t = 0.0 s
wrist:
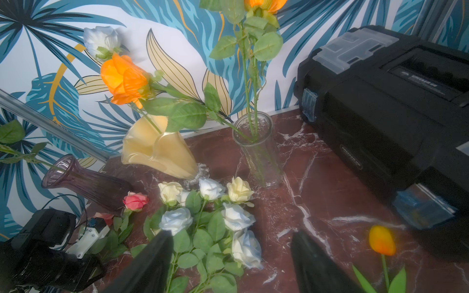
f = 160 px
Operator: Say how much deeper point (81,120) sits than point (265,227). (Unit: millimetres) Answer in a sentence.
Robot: Relative to point (265,227), point (81,120) is further back by 254 mm.
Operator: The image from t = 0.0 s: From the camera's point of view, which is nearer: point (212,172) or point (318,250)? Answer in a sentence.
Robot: Looking at point (212,172) and point (318,250), the camera sits closer to point (318,250).
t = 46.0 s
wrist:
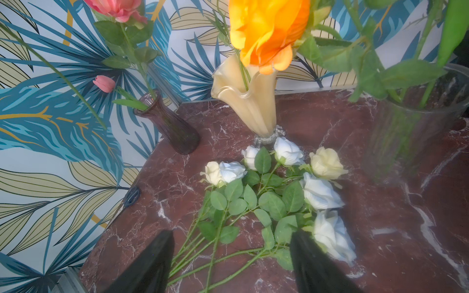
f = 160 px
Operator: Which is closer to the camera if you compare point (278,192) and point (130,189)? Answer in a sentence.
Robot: Comparing point (278,192) and point (130,189), the smaller distance from the camera belongs to point (278,192).
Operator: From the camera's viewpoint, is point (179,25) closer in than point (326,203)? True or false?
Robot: False
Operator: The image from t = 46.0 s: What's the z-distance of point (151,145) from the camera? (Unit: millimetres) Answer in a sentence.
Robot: By my estimate, point (151,145) is 793 mm from the camera.
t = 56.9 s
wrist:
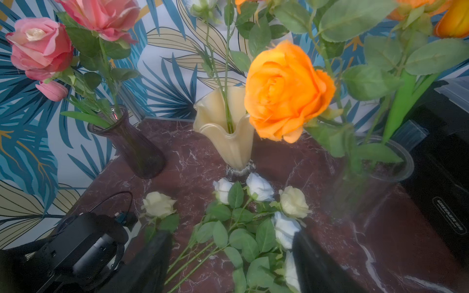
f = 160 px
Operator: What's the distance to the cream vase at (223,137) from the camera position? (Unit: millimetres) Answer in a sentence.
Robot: The range from the camera to the cream vase at (223,137) is 312 mm.
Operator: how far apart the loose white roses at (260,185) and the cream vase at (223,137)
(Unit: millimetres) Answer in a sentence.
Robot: The estimated distance from the cream vase at (223,137) to the loose white roses at (260,185) is 157 mm.
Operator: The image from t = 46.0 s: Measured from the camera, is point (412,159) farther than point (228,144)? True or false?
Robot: False
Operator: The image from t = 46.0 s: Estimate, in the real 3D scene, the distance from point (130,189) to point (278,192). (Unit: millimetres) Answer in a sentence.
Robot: A string stretched from point (130,189) to point (278,192) would measure 568 mm.
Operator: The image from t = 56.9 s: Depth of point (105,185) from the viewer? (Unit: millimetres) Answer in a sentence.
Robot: Point (105,185) sits 560 mm from the camera.
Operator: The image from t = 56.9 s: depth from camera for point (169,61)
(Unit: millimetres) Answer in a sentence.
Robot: From the lens, point (169,61) is about 552 mm away.
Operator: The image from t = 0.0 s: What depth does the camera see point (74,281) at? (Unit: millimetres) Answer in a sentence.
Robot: Point (74,281) appears at a camera distance of 379 mm.
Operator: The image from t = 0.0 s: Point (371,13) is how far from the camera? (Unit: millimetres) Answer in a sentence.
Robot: Along the camera's viewing axis, point (371,13) is 389 mm out.
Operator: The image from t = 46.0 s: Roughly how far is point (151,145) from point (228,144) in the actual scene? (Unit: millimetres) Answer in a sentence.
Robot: Measured point to point, point (151,145) and point (228,144) are 444 mm apart.
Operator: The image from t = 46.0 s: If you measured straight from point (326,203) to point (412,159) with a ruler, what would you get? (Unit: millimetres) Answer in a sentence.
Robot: The distance of point (326,203) from point (412,159) is about 134 mm.
